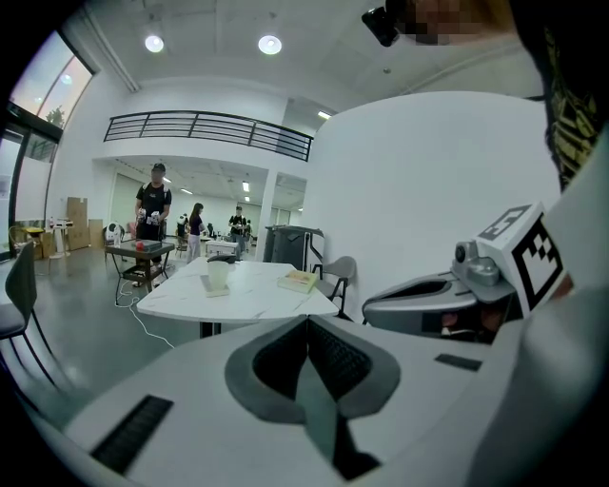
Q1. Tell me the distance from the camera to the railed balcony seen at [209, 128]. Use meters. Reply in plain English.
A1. 2.54m or so.

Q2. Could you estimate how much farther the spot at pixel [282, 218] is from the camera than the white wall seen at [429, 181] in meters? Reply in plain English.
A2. The gap is 5.08m.

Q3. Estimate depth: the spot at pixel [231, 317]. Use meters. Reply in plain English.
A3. It's 0.37m away.

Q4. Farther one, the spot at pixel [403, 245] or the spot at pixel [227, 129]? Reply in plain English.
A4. The spot at pixel [227, 129].

